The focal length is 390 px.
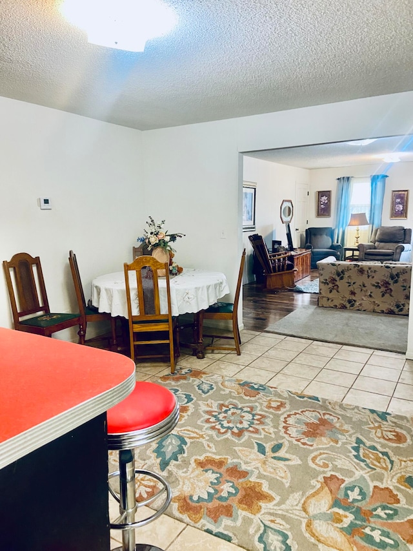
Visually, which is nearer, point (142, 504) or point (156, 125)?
point (142, 504)

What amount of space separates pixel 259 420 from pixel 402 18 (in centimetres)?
252

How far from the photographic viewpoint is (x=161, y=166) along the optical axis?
4797mm

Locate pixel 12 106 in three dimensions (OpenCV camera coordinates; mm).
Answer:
(-1702, -1478, 3418)

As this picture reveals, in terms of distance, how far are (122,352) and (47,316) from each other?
2.65ft

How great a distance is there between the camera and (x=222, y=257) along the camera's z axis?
14.9ft

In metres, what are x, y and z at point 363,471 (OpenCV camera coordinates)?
(0.87, 1.08, 2.15)

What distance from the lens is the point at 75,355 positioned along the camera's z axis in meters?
1.30

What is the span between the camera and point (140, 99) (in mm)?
3455

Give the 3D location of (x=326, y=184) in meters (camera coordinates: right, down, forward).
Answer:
(3.03, -2.30, 9.85)

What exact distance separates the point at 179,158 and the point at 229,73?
1875 millimetres

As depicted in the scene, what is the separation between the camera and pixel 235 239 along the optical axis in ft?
14.5

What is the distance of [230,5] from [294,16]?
13.9 inches

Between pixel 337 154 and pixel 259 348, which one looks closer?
pixel 259 348

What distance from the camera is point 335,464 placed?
2.21 meters

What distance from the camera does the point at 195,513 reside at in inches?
73.7

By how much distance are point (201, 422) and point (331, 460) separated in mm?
866

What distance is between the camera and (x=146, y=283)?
11.1 ft

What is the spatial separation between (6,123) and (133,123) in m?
1.44

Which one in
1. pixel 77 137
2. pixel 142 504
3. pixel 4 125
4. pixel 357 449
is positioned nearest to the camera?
pixel 142 504

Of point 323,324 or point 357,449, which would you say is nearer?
point 357,449

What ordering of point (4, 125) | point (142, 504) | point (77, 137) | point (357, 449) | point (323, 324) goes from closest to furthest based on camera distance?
point (142, 504) < point (357, 449) < point (4, 125) < point (77, 137) < point (323, 324)

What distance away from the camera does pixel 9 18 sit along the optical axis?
2.00 metres
